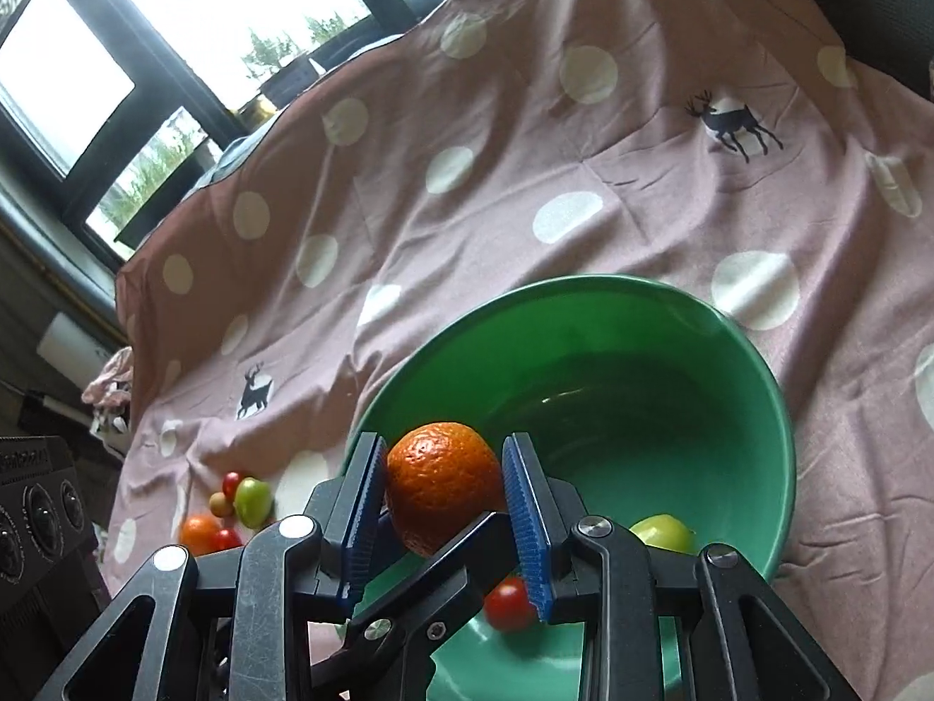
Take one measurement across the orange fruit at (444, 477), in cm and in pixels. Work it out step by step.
Actual size ≈ 3.7 cm
Edge pixels: (390, 511), (490, 450)
Apparent size = √((490 − 390)² + (511 − 450)²) = 117 px
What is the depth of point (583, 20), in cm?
38.1
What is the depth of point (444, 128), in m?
0.500
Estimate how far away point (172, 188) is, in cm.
118.2
